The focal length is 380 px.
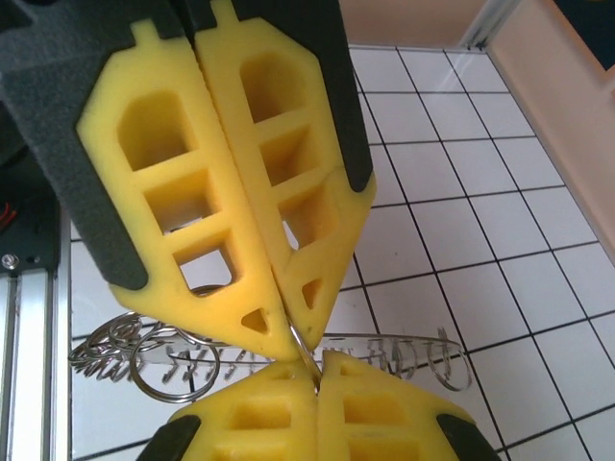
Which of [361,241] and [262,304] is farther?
[361,241]

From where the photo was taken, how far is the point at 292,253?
0.07m

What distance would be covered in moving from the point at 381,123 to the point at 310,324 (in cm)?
53.4

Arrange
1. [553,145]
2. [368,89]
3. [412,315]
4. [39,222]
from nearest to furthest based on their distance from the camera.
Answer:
[39,222] → [412,315] → [368,89] → [553,145]

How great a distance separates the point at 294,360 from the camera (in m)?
0.08

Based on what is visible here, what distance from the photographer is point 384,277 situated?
451 millimetres

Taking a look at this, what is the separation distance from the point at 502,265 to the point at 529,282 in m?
0.04

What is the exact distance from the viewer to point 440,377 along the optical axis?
413 millimetres

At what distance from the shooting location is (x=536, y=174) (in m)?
0.60

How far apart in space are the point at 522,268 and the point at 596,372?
0.485 feet

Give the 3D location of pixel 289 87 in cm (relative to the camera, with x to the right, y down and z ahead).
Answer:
(-0.3, -2.8, 7.1)

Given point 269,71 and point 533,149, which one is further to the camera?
point 533,149

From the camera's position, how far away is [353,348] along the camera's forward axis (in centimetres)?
39.9

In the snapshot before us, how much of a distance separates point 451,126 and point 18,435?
2.114 ft

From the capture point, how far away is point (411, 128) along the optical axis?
578 millimetres

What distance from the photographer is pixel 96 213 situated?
5.7cm

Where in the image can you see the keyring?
[303,347]

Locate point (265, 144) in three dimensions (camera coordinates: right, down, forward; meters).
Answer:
(-0.007, -0.016, 0.067)
